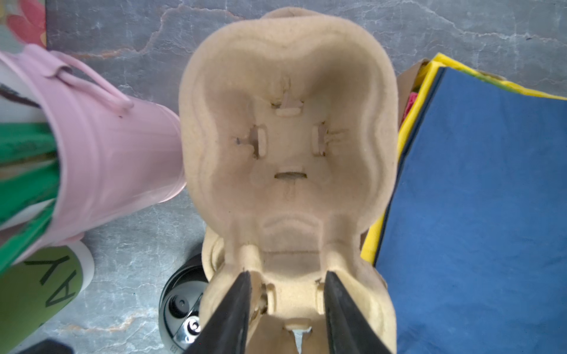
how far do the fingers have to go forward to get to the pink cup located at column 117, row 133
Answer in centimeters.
4.6 cm
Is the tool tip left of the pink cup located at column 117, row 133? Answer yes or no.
no
